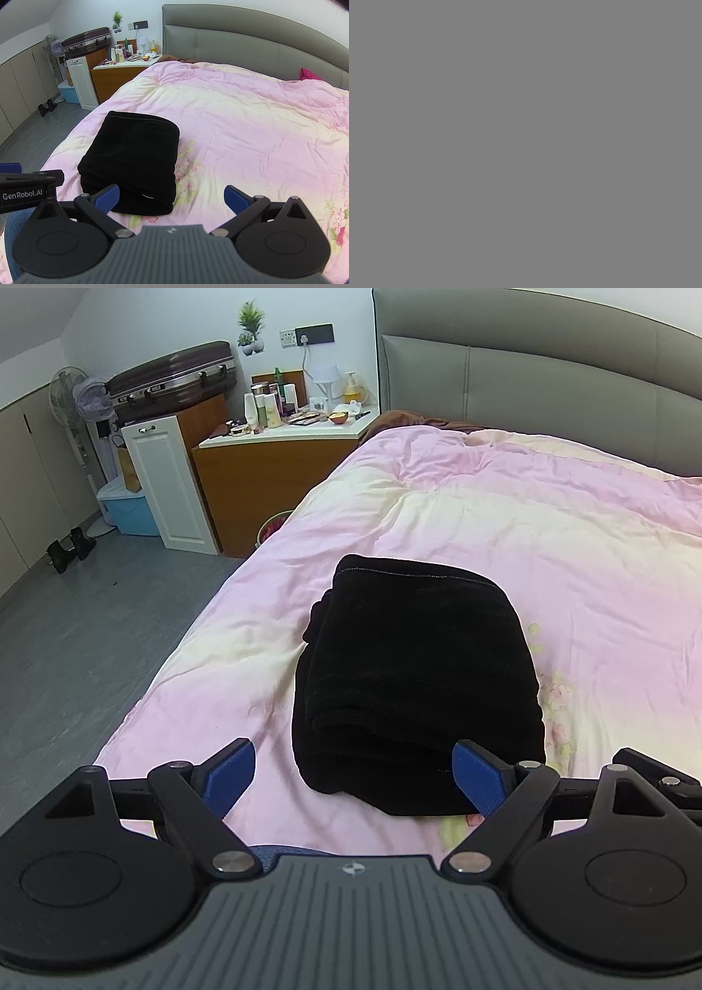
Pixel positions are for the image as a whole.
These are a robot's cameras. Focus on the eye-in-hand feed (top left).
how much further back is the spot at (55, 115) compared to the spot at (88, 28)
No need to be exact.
About 50 centimetres further away.
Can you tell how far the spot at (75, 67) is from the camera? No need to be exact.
Depth: 157 centimetres.
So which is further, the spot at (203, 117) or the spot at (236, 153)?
The spot at (203, 117) is farther.
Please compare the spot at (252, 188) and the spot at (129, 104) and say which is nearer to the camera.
The spot at (252, 188) sits closer.
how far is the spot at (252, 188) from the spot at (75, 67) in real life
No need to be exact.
Best guess: 215 centimetres.
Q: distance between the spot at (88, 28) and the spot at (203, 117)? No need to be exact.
~225 centimetres
